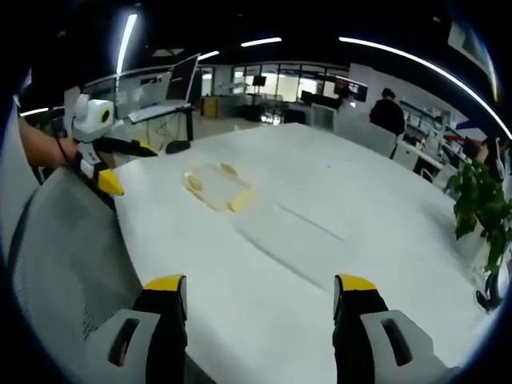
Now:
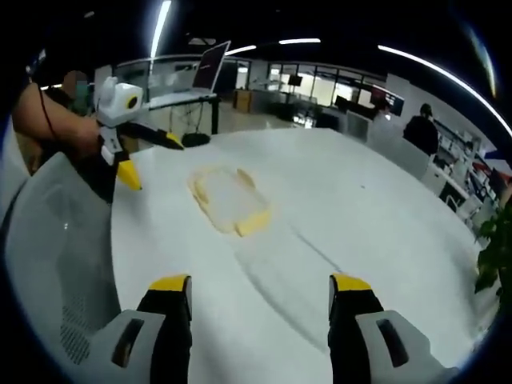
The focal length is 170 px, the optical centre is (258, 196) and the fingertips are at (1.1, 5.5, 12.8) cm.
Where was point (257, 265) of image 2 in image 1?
[252, 231]
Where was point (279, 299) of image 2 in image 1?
[277, 254]
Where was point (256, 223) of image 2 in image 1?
[244, 201]
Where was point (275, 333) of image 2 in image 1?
[280, 280]
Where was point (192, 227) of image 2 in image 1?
[192, 211]
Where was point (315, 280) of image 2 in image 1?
[305, 239]
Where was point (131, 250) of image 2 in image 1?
[142, 239]
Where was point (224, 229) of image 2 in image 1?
[219, 208]
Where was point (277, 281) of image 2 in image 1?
[271, 240]
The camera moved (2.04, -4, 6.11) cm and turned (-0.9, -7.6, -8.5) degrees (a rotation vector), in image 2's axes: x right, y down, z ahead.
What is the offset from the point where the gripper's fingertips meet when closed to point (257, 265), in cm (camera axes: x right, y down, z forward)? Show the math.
Same point in image 1: (252, 231)
Lens distortion: too large to triangulate
Estimated depth ≈ 21.6 cm
Right of the camera ≈ -0.2 cm
Down from the camera ≈ 9.4 cm
From the fingertips = (right, down, depth) − fingertips = (-0.2, 9.4, 21.6) − (1.1, 5.5, 12.8) = (-1.3, 3.9, 8.8) cm
Between the fingers? no
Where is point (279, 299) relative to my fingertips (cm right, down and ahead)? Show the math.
Same point in image 1: (277, 254)
Lens distortion: too large to triangulate
Estimated depth ≈ 17.9 cm
Right of the camera ≈ 2.6 cm
Down from the camera ≈ 12.7 cm
From the fingertips = (right, down, depth) − fingertips = (2.6, 12.7, 17.9) − (1.1, 5.5, 12.8) = (1.5, 7.2, 5.1) cm
Between the fingers? no
